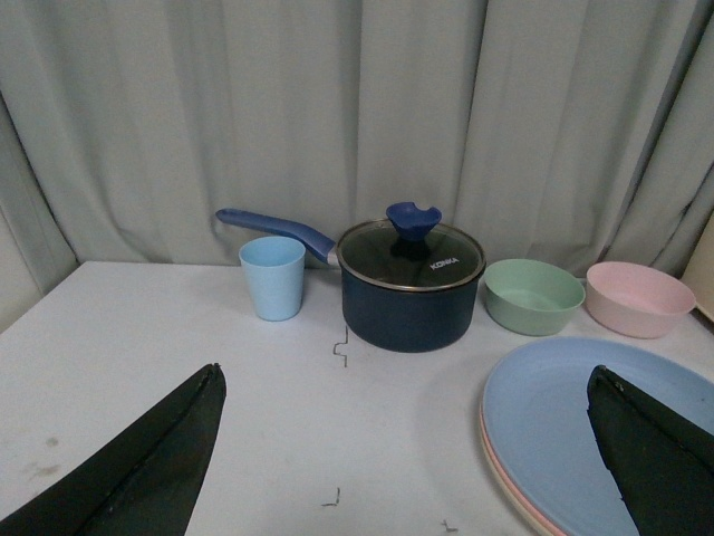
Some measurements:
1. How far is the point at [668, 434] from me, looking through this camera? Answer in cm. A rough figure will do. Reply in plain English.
The camera sees the point at [668, 434] at a depth of 8 cm.
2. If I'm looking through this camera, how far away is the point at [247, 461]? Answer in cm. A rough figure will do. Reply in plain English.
The camera sees the point at [247, 461] at a depth of 38 cm.
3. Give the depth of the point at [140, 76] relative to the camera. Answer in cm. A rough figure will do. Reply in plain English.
In this image, the depth of the point at [140, 76] is roughly 48 cm.
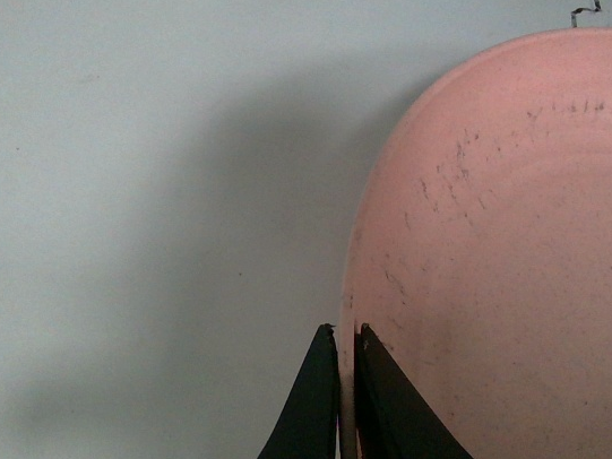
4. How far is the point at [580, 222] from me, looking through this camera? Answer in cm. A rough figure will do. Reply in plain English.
The camera sees the point at [580, 222] at a depth of 15 cm.
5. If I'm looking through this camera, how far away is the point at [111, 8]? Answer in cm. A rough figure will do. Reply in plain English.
The camera sees the point at [111, 8] at a depth of 19 cm.
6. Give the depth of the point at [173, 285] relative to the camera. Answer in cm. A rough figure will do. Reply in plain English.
In this image, the depth of the point at [173, 285] is roughly 15 cm.
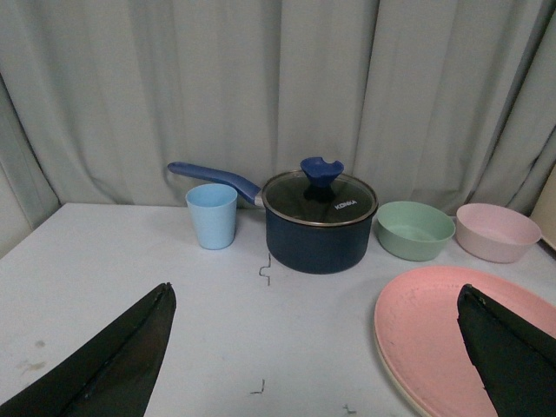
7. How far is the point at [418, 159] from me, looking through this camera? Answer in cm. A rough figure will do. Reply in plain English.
The camera sees the point at [418, 159] at a depth of 56 cm.
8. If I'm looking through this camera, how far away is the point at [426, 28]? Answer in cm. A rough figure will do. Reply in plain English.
The camera sees the point at [426, 28] at a depth of 45 cm.
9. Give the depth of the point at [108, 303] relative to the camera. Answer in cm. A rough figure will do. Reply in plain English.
In this image, the depth of the point at [108, 303] is roughly 45 cm.
